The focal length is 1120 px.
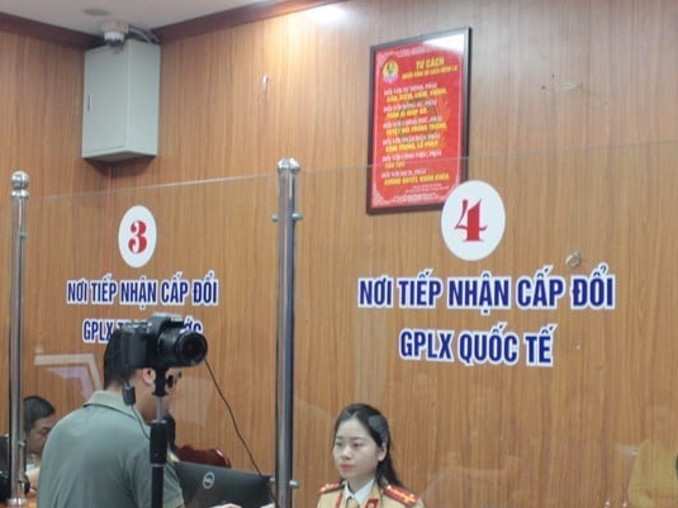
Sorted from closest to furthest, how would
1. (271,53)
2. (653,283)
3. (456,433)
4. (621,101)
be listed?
(653,283) → (456,433) → (621,101) → (271,53)

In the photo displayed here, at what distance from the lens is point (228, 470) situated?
283 cm

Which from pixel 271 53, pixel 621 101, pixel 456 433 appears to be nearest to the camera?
pixel 456 433

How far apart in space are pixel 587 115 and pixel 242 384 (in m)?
1.96

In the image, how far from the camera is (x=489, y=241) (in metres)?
2.29

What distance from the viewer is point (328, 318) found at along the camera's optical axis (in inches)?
103

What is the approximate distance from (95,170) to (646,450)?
14.4 feet

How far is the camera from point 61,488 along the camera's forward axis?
7.66 feet

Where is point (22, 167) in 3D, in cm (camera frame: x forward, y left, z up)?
(564, 159, 43)

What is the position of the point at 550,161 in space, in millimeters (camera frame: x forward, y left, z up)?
(2207, -417, 182)

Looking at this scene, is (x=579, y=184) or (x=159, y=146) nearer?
(x=579, y=184)

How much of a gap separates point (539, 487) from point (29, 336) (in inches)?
69.6

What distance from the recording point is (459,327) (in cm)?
234

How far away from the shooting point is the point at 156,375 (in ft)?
7.58

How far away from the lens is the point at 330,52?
506 cm

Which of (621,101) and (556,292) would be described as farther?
(621,101)

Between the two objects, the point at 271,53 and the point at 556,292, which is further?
the point at 271,53

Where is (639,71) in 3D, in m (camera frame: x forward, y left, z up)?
(4.02, -1.07, 0.65)

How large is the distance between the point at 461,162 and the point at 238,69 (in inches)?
128

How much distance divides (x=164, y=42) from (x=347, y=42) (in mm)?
1253

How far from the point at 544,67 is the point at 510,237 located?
2190 millimetres

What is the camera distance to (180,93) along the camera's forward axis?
5.70m

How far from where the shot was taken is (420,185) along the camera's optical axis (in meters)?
4.12
